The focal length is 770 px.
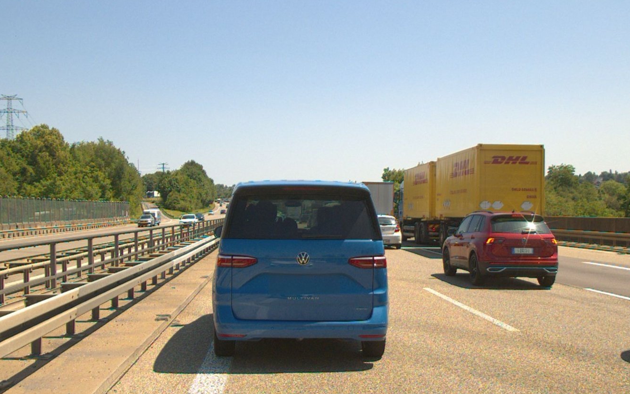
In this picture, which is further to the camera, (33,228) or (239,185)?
(33,228)

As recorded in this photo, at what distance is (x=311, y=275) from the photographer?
25.3 ft

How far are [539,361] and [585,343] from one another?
1456 mm

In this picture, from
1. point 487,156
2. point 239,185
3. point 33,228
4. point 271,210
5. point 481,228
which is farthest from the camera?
point 33,228

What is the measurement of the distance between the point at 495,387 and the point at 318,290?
76.3 inches

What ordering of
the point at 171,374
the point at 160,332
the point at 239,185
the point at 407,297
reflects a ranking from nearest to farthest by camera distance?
the point at 171,374
the point at 239,185
the point at 160,332
the point at 407,297

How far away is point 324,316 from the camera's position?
768cm

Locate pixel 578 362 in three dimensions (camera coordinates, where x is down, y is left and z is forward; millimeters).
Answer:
(1698, -2835, 8281)

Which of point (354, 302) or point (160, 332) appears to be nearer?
point (354, 302)

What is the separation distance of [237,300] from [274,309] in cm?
39

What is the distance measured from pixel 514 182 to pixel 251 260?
22.6m

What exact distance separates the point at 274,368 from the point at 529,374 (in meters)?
2.50

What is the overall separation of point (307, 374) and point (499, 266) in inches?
396

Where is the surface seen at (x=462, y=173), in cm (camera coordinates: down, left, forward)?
(-90, -592, 3107)

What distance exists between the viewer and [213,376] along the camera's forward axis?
23.9 feet

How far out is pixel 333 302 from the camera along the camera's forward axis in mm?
7716

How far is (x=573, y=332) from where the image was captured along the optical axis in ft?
34.1

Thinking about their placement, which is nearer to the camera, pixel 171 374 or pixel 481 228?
pixel 171 374

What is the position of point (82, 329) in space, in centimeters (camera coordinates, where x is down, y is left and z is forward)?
(160, 294, 962)

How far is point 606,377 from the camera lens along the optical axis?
7.49 m

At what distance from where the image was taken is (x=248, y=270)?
7.65 metres

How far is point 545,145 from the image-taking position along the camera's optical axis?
28.9m

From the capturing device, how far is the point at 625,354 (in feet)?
29.0
